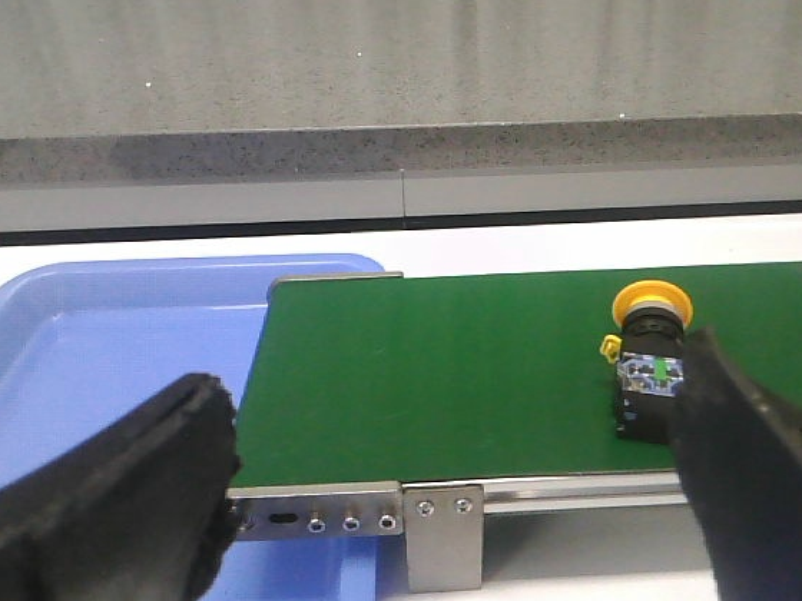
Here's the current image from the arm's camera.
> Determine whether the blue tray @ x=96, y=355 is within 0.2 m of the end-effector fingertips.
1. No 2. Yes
1
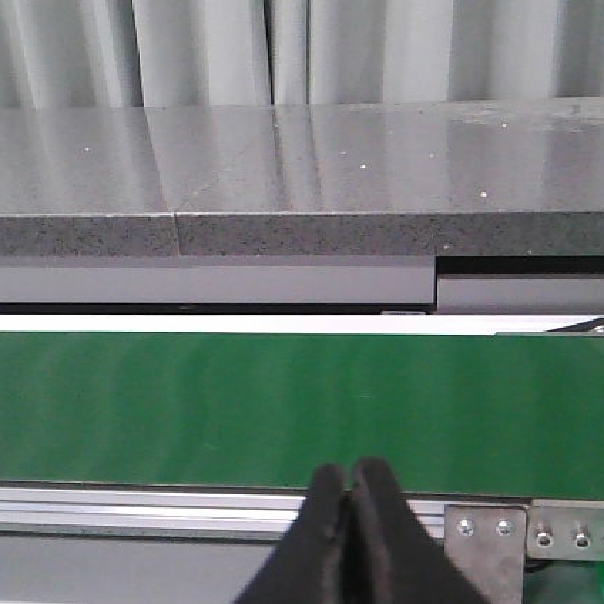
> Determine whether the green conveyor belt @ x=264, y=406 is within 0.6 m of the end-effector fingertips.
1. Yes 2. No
1
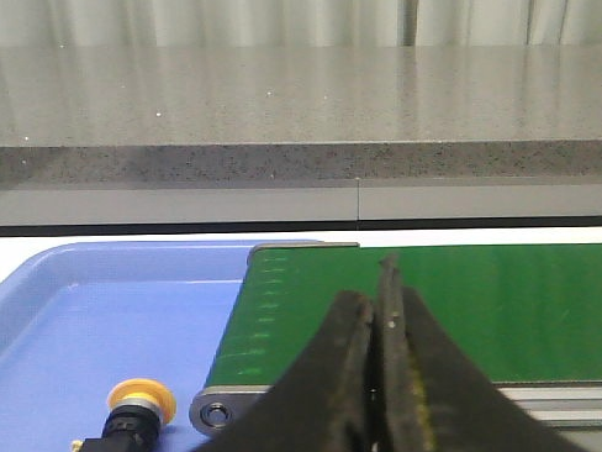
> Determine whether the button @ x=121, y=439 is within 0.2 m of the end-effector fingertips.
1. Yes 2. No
2
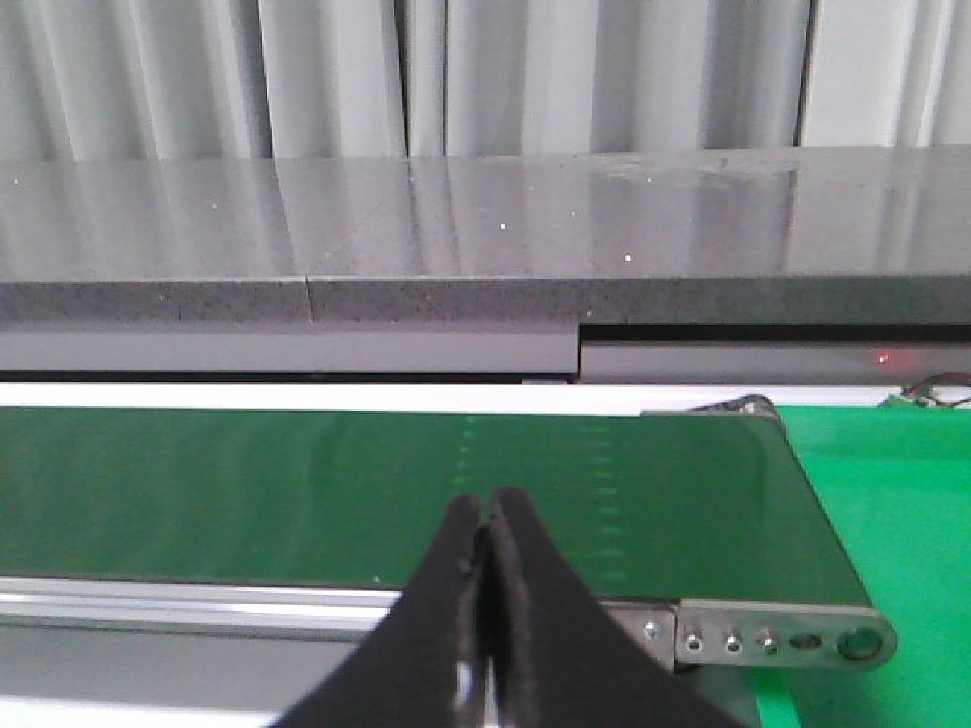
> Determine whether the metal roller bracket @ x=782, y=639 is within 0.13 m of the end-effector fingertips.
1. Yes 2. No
2
